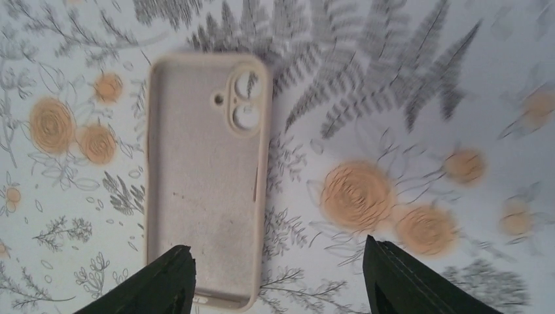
In this image, the depth of the surface at (519, 127) is roughly 5 in.
In this image, the depth of the surface at (283, 42) is roughly 6 in.
A straight line from the surface at (102, 116) to the surface at (437, 115) would be 8 in long.
Comparing the surface at (437, 115) with the surface at (40, 140), the object at greater depth is the surface at (40, 140).
When the surface at (102, 116) and the surface at (485, 57) are compared by distance to the camera, the closer is the surface at (485, 57).
The real-world distance between the surface at (40, 140) and the surface at (283, 42) is approximately 7 in.
The surface at (268, 125) is at a depth of 6 in.
The straight-line distance between the surface at (519, 127) and the surface at (268, 125) is 5 in.
